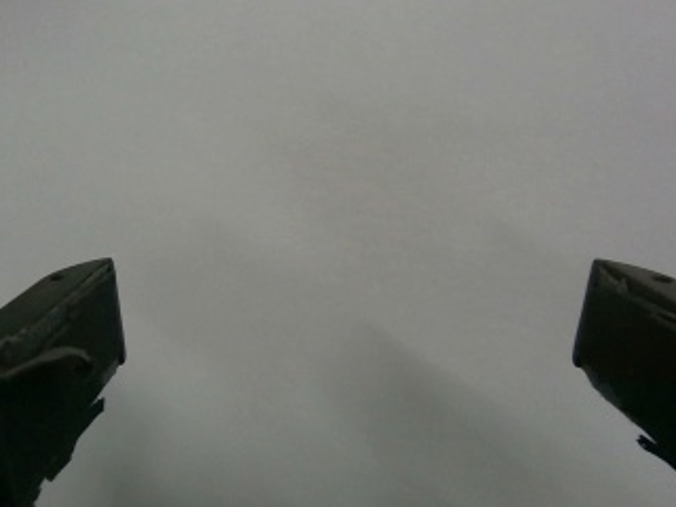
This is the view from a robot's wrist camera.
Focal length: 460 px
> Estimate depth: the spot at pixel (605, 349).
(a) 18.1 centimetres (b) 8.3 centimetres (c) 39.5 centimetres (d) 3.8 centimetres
b
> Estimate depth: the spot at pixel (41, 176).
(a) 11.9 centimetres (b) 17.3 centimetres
b
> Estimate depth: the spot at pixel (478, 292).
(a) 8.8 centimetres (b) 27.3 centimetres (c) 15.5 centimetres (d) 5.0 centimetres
c
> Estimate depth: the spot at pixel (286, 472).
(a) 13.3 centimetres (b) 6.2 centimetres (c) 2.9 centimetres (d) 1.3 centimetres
a
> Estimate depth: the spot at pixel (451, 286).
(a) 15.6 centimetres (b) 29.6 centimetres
a
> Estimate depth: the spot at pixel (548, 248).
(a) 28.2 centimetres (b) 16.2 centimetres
b
